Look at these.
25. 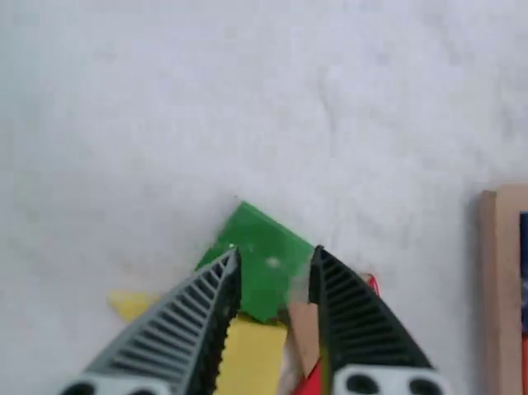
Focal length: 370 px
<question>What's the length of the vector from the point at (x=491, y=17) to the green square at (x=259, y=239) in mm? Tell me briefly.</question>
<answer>roughly 128 millimetres</answer>
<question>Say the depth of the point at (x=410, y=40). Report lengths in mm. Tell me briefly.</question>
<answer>148 millimetres, roughly.</answer>
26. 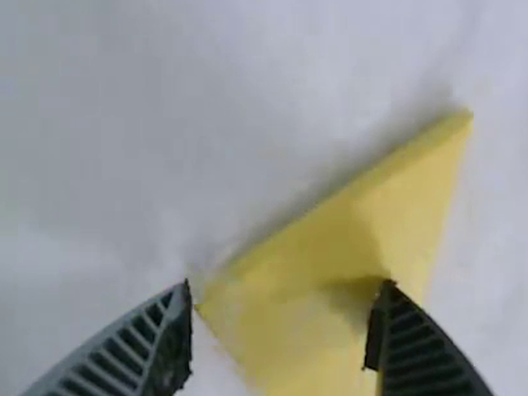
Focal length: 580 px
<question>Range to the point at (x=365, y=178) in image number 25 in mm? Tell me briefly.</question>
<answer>151 millimetres, roughly.</answer>
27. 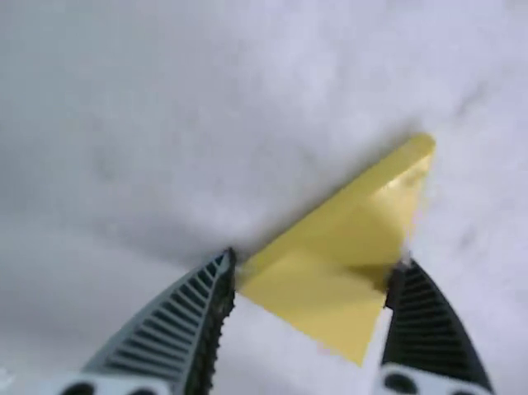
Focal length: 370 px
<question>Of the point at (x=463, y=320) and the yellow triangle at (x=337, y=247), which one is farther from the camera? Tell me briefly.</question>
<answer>It would be the point at (x=463, y=320).</answer>
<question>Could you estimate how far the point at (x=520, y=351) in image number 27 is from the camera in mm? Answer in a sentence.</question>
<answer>The camera is 151 millimetres from the point at (x=520, y=351) in image number 27.</answer>
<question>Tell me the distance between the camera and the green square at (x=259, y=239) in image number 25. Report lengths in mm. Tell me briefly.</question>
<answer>That's 146 millimetres.</answer>
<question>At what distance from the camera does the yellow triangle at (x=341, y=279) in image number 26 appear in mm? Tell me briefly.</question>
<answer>That's 126 millimetres.</answer>
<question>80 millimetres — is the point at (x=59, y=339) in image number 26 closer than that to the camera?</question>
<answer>nope</answer>
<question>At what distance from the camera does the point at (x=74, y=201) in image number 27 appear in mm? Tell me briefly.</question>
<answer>Its depth is about 100 millimetres.</answer>
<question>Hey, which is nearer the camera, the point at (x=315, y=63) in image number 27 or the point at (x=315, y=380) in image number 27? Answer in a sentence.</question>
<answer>The point at (x=315, y=63) in image number 27 is the nearer one.</answer>
